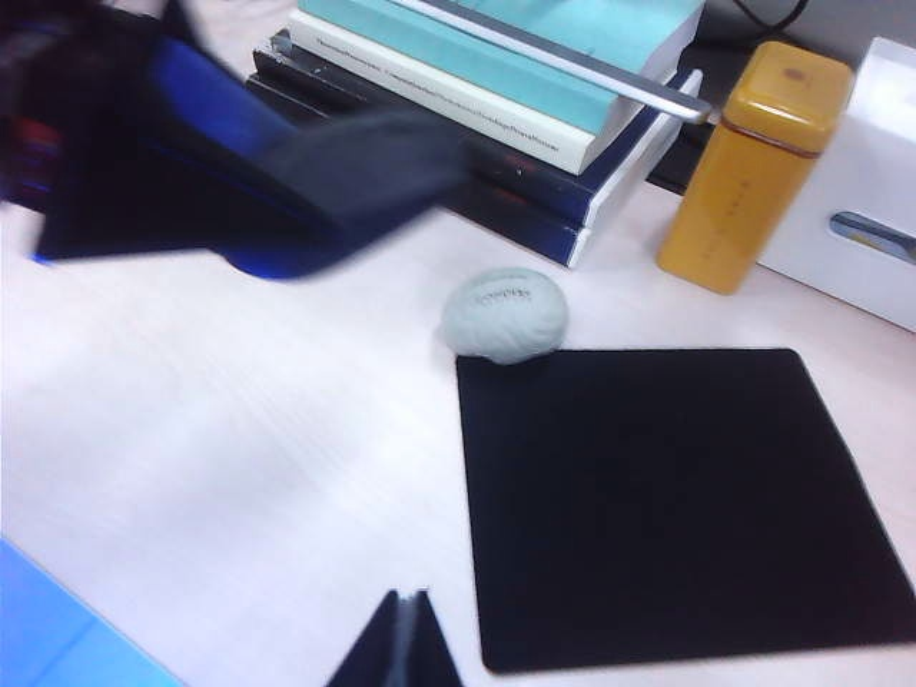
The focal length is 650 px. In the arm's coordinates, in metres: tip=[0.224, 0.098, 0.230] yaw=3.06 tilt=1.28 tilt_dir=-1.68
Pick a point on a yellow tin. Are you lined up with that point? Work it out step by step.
Yellow tin: pixel (752, 163)
Where the gripper would land if it went straight down: below the image
Offset right in the image ~ 0.178 m
Offset up in the image ~ 0.298 m
Image right, in the arm's axes = (cos(yaw), sin(yaw)) = (cos(3.06), sin(3.06)) = (-0.997, 0.082)
Image up, in the arm's axes = (-sin(yaw), cos(yaw)) = (-0.082, -0.997)
Move = offset right * image right + offset up * image up = 0.178 * (-0.997, 0.082) + 0.298 * (-0.082, -0.997) = (-0.202, -0.283) m
Goal = tip + move = (0.224, 0.098) + (-0.202, -0.283) = (0.022, -0.185) m
Length of the move = sqrt((-0.202)**2 + (-0.283)**2) = 0.348 m
Lined up (within 0.02 m)? 0.348 >= 0.02, so no
